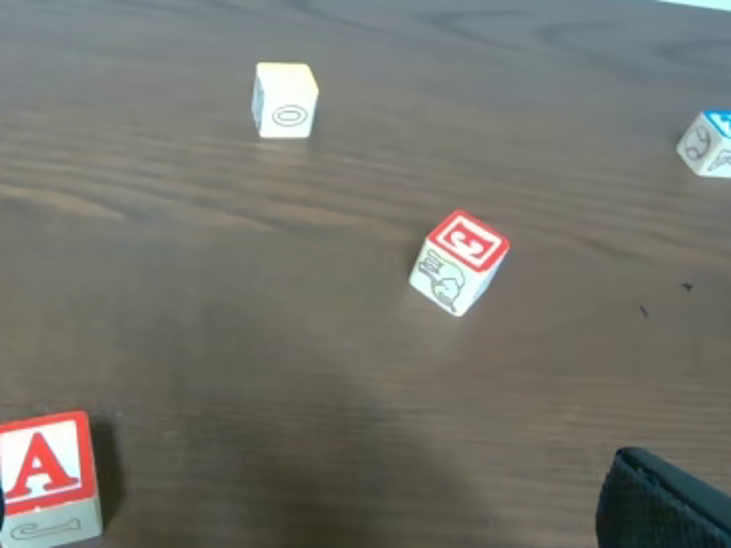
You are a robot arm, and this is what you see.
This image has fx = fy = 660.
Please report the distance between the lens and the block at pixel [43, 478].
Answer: around 0.193 m
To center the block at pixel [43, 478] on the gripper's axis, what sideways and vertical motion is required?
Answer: left: 0.074 m / down: 0.074 m
